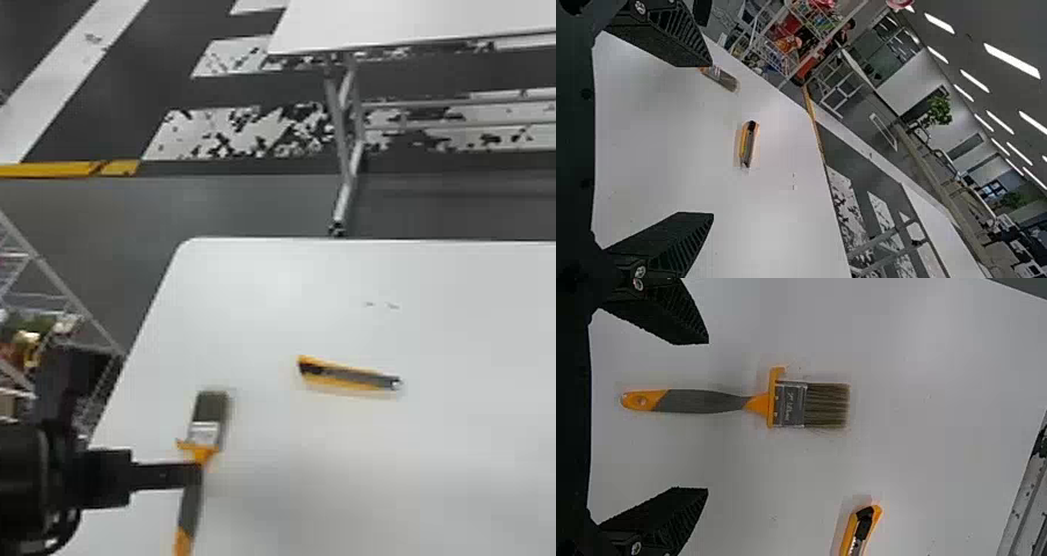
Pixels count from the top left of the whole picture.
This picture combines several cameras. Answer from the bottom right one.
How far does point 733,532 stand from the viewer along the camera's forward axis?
0.295 meters

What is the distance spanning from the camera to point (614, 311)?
148mm

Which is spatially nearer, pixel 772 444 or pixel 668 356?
pixel 668 356

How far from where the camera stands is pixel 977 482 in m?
0.368

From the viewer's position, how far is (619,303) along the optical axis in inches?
5.55

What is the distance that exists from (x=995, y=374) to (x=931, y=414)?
0.350 feet

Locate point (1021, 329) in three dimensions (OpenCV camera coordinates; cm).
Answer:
(29.2, -11.4, 32.9)

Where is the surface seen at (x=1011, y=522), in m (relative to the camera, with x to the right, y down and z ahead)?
(1.276, 0.652, 1.513)

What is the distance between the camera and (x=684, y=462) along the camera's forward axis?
0.873 ft

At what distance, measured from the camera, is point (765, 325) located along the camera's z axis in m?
0.256

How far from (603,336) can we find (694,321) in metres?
0.110

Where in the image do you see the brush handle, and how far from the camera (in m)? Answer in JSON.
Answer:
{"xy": [701, 401], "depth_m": 0.245}

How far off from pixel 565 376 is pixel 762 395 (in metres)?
0.175

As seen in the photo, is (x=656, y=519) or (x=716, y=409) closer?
(x=656, y=519)

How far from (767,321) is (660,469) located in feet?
0.624

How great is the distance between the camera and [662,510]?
0.163 meters

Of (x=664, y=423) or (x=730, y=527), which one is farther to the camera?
(x=730, y=527)

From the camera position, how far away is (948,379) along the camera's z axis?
320 millimetres
